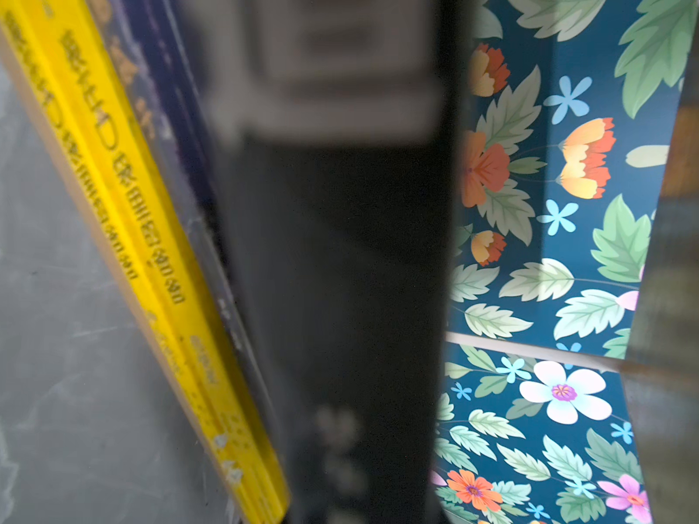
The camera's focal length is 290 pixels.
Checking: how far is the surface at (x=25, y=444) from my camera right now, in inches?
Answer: 4.1
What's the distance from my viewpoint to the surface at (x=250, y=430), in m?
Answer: 0.098
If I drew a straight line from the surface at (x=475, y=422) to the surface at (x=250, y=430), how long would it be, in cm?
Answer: 42.6
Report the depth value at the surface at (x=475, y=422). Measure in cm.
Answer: 42.7
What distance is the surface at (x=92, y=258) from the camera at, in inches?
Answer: 4.4
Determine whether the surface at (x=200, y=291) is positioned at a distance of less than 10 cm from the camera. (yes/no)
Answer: yes
